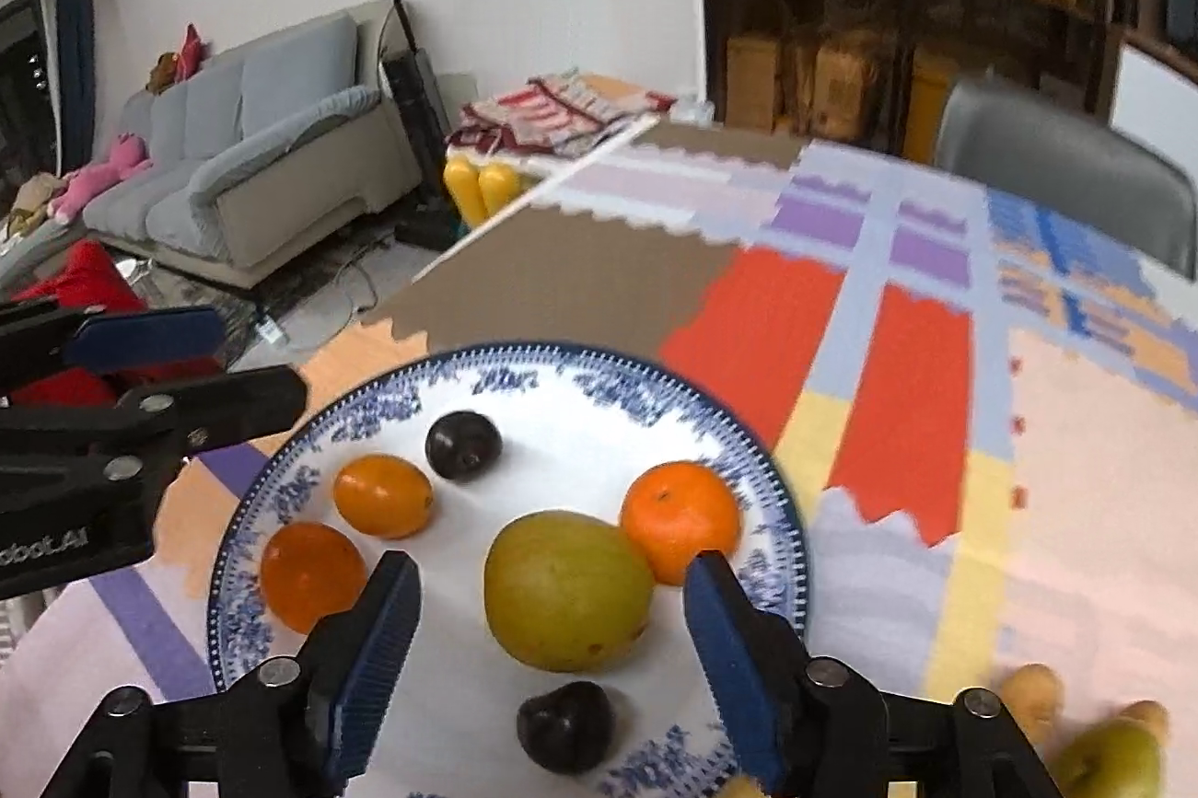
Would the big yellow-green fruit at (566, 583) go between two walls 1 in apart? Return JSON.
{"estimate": false}
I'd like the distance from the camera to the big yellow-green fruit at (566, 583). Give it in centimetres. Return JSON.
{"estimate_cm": 13.9}
